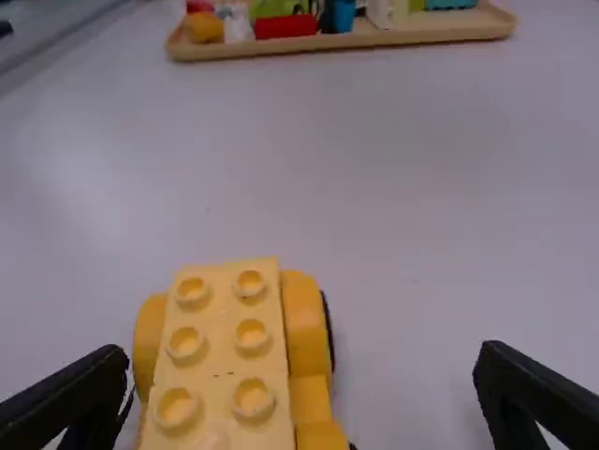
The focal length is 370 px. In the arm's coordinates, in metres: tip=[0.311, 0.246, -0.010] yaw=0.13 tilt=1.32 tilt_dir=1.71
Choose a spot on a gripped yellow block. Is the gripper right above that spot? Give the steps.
Gripped yellow block: pixel (309, 391)
Going straight down, the gripper lands at: (304, 382)
Offset right in the image ≈ 0.002 m
Offset up in the image ≈ -0.002 m
Image right, in the arm's axes = (cos(yaw), sin(yaw)) = (cos(0.13), sin(0.13)) = (0.992, 0.130)
Image up, in the arm's axes = (-sin(yaw), cos(yaw)) = (-0.130, 0.992)
Move = offset right × image right + offset up × image up = 0.002 × (0.992, 0.130) + (-0.002) × (-0.130, 0.992) = (0.002, -0.002) m
New position = tip + move = (0.311, 0.246) + (0.002, -0.002) = (0.313, 0.244) m
Distance to move = √(0.002² + (-0.002)²) = 0.003 m
Lined up (within 0.02 m)? 0.003 < 0.02, so yes
